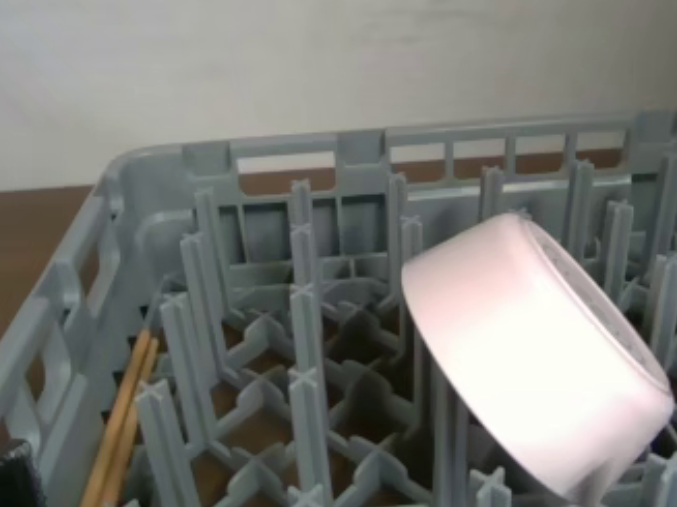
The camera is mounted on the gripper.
teleop here, will the white bowl near 549,365 fit between the pads at 220 millimeters open? (Y/N) Y
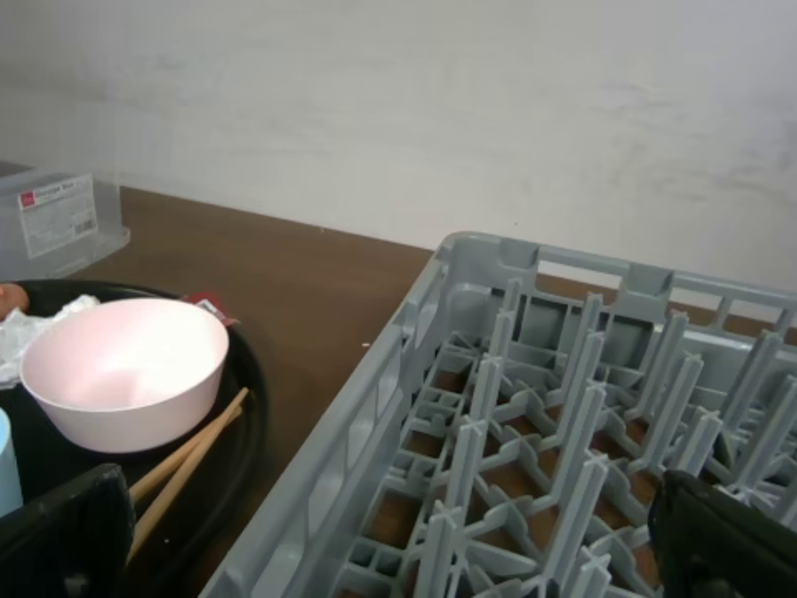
teleop here, will the bowl near 120,371 fit between the pads at 46 millimeters open? (Y/N) N
